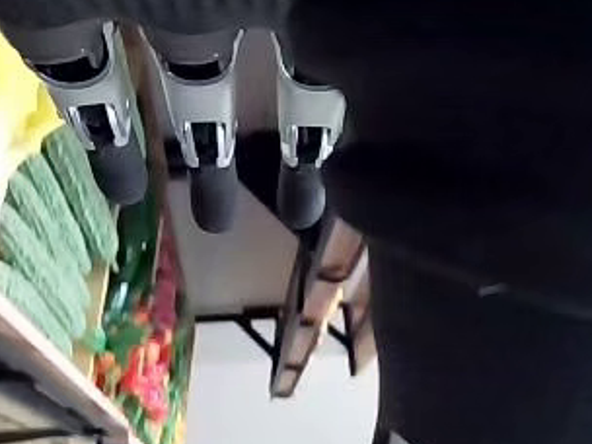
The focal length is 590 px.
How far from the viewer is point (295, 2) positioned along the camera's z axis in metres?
0.071

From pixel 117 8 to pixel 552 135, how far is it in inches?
2.46

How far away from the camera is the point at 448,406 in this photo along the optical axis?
2.73 inches

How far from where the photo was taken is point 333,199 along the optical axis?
0.073 m

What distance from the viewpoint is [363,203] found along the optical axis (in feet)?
0.221

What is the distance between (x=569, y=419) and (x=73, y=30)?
0.337 feet

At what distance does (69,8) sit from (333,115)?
0.072 m

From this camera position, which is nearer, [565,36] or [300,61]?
[565,36]

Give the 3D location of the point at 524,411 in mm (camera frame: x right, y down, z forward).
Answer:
(27, 22, 65)

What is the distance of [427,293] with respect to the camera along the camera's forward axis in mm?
67

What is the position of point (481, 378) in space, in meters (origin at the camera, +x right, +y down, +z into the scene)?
(0.022, 0.018, 0.066)

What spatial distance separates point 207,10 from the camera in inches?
3.29

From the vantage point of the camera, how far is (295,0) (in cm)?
7.0

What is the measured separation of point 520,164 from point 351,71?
2.2cm

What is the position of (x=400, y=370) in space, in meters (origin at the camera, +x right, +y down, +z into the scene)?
(0.013, 0.019, 0.074)

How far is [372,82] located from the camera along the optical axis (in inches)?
2.59

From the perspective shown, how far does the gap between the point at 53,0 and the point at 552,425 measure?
88 millimetres

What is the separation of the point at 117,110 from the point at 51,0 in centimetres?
6.2

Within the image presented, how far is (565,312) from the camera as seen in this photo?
58 mm
